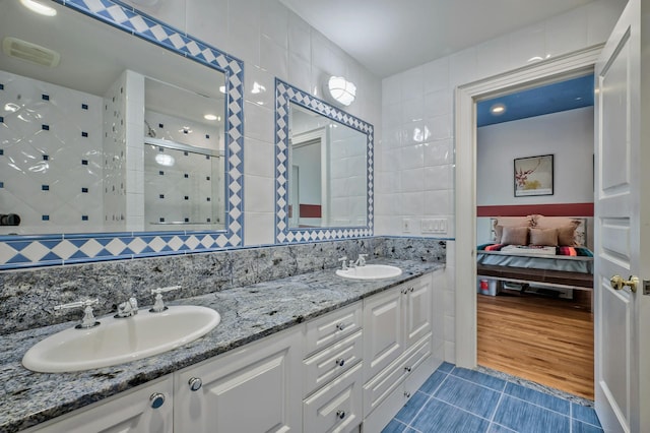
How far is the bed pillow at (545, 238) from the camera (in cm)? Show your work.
Endpoints: (529, 236), (557, 237)
Physical size ~ 39.4 cm
Apparent size = sqrt((557 - 529)**2 + (237 - 236)**2) = 28 px
Focal length ~ 290 px
Distance = focal length * physical size / apparent size = 290 * 39.4 / 28 = 408.1 cm
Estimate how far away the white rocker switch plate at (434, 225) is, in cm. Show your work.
Endpoints: (421, 225), (447, 225)
Physical size ~ 20.1 cm
Apparent size = 447 - 421 = 26 px
Distance = focal length * physical size / apparent size = 290 * 20.1 / 26 = 224.2 cm
